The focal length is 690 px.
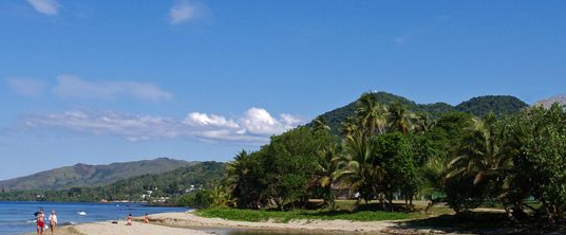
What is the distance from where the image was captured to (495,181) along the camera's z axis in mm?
51216

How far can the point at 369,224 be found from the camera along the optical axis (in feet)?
192

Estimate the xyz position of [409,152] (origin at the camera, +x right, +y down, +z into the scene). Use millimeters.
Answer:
(12546, 3521, 67999)

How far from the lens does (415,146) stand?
74.5 metres

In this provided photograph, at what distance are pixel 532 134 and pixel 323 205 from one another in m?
33.9

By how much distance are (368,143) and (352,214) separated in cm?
902

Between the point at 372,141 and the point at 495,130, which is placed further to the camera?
the point at 372,141

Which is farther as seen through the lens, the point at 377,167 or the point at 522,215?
the point at 377,167

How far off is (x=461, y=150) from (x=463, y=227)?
19.2 feet

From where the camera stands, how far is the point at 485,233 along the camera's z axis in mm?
48708

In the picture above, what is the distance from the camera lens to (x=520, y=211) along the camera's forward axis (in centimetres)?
5243

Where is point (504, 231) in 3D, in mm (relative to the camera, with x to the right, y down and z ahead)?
(16001, 8209, 49161)

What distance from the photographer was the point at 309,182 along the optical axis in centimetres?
7897

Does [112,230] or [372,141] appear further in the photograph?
[372,141]

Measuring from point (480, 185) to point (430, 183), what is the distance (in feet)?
24.2

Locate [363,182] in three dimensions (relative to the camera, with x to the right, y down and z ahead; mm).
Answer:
(8356, 6710, 70746)

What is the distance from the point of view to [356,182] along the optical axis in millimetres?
70958

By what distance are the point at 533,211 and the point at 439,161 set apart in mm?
9329

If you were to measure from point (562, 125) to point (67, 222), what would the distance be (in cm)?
5305

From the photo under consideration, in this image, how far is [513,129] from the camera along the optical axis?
50062 millimetres

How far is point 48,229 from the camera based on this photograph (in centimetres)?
5755
